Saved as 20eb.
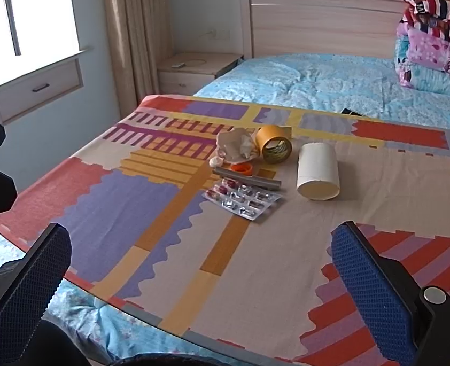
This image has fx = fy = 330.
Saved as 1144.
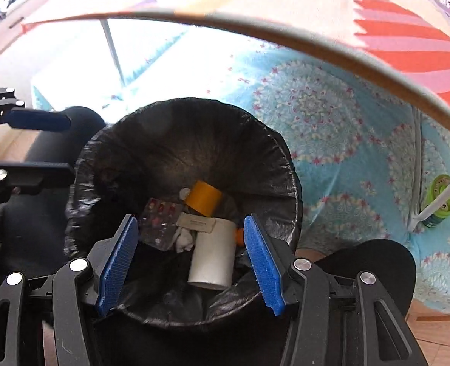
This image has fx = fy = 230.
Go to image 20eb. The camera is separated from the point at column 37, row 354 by 38.1 centimeters.
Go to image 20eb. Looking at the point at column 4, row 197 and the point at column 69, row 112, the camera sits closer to the point at column 4, row 197.
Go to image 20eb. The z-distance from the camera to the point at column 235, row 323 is 28.6 centimeters.
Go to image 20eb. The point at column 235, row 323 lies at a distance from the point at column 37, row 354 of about 32.4 centimeters.
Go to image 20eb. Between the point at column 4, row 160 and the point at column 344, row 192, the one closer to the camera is the point at column 344, row 192.
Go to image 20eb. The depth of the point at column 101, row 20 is 167.6 centimeters.
